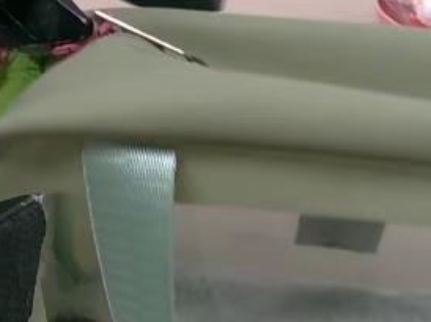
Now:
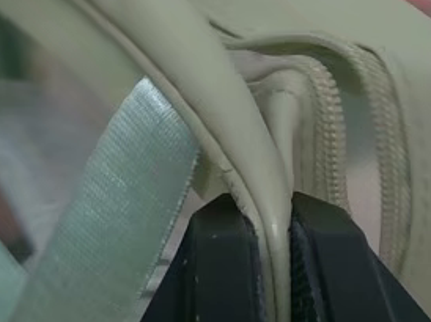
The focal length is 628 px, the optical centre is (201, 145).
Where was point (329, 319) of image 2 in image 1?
on the gripper
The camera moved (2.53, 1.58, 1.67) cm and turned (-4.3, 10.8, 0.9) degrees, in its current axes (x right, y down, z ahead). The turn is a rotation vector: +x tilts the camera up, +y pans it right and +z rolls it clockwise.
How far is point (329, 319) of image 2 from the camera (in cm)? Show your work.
Match in image 1: it moves with the camera, so can't triangulate
Depth: about 6.8 cm
